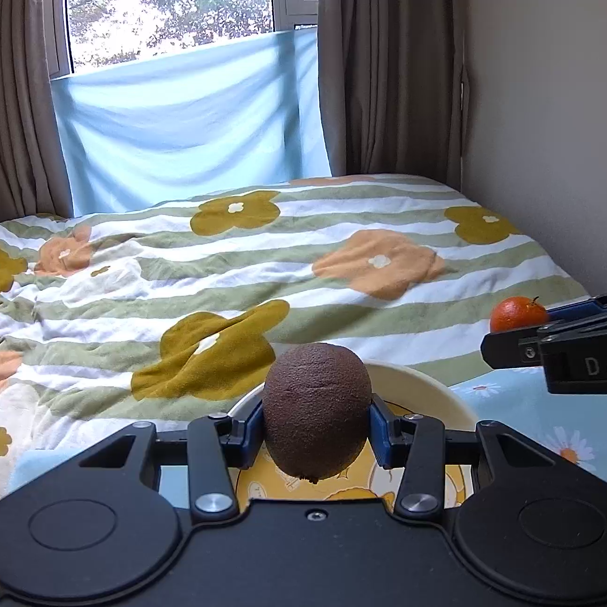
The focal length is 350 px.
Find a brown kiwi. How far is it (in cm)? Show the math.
Position in the image: (318, 386)
Edge pixels: (309, 480), (321, 343)
Size in the image = sqrt((321 - 309)^2 + (480 - 343)^2) = 138 px
True size ≈ 5.4 cm
Distance = focal length * true size / size in the image = 350 * 5.4 / 138 = 13.7 cm
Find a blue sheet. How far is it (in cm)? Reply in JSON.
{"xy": [214, 116], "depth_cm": 115.9}
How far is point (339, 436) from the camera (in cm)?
11.9
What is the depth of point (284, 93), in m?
1.163
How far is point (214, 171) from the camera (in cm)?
129.1
